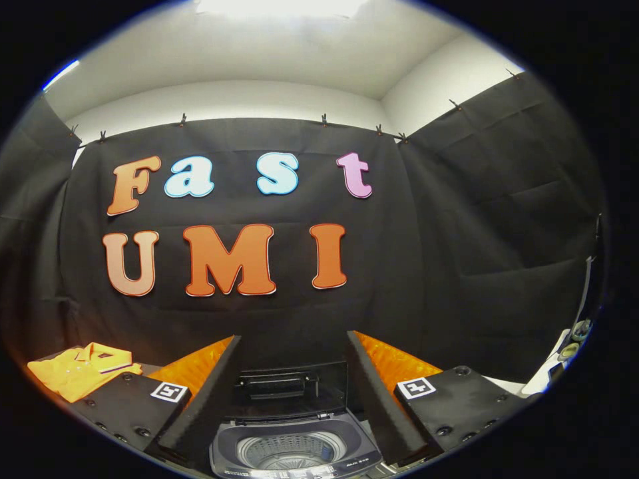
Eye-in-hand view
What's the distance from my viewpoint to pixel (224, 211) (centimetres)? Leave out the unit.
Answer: 83.0
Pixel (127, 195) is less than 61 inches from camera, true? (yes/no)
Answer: yes
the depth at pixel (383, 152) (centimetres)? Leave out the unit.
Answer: 121.7
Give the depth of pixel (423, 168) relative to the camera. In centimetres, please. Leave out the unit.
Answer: 116.9
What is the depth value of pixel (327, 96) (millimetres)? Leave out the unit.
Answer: 1686
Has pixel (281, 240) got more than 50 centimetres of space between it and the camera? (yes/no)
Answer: yes
